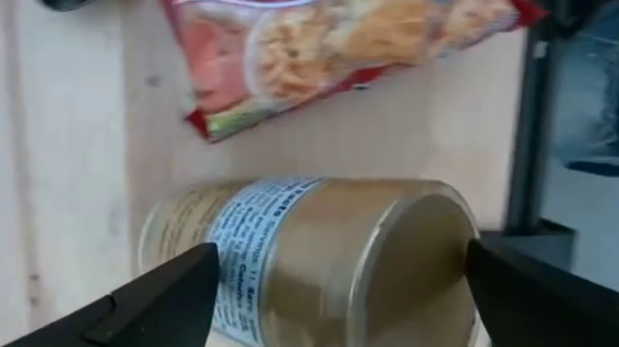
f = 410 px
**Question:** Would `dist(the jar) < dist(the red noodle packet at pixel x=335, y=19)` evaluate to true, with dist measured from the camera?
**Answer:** yes

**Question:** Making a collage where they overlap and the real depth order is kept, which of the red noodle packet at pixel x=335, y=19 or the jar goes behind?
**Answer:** the red noodle packet

